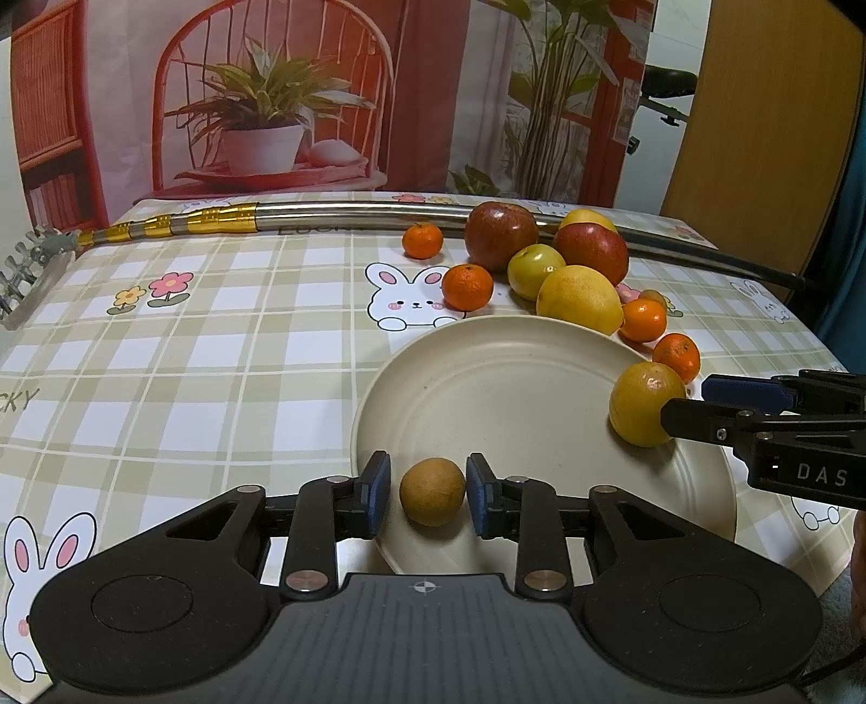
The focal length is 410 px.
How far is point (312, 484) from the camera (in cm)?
10.1
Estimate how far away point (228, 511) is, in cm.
8.5
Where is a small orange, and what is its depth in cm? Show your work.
Pixel: (467, 284)
Edges: (441, 287), (493, 287)
Span in pixels = 493 - 441 = 52 px
Physical span ≈ 3.7 cm
Distance = focal length * physical span / span in pixels = 410 * 3.7 / 52 = 29.2 cm
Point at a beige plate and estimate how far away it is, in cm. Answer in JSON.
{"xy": [518, 389], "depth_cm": 23.0}
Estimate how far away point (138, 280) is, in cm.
29.1
